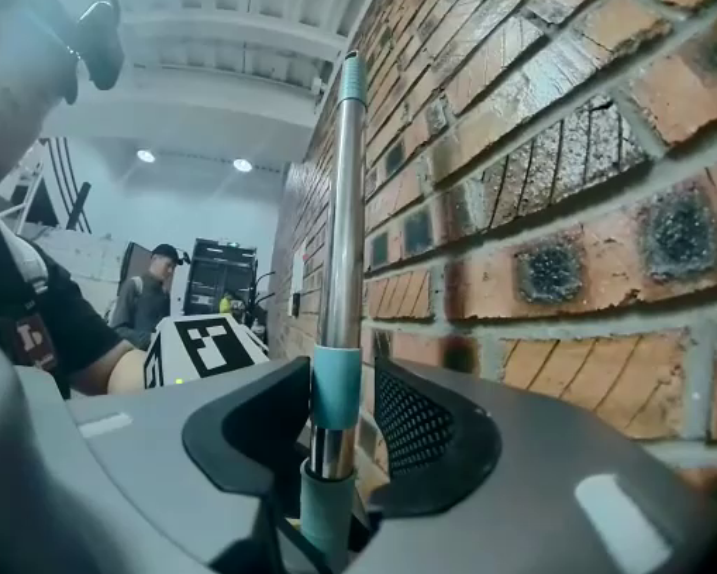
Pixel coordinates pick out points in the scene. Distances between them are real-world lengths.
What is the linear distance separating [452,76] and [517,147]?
0.130m

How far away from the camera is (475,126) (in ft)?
0.465

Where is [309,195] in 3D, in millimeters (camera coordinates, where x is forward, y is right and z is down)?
(875, -218, -407)

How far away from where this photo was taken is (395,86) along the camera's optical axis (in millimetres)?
258

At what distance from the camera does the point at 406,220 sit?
0.234 meters

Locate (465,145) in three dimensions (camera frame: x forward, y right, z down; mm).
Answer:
(154, 98, -121)

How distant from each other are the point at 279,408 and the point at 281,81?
187.2 cm

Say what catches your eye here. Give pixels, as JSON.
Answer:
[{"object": "dark rack", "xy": [221, 270]}, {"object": "distant person", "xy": [150, 295]}]

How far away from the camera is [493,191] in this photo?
135 mm

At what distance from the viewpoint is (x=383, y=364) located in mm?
103

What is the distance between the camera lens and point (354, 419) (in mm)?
104

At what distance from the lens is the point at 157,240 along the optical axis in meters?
2.995

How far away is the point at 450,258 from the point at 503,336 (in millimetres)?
76

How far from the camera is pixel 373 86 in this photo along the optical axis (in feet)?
1.090

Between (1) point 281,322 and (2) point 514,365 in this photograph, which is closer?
(2) point 514,365

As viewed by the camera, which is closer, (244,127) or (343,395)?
(343,395)

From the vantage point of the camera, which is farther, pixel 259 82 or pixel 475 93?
pixel 259 82

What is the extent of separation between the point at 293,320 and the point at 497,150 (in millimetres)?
855
